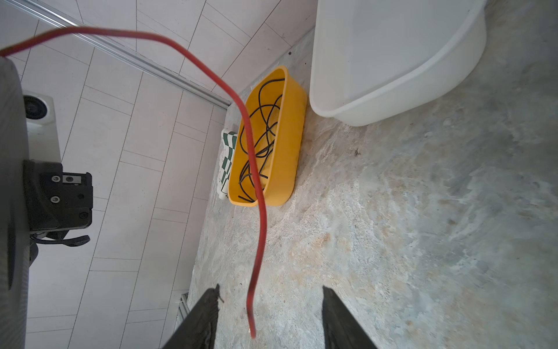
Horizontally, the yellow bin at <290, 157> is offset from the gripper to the right.
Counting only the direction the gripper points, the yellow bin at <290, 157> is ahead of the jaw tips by twenty-six centimetres.
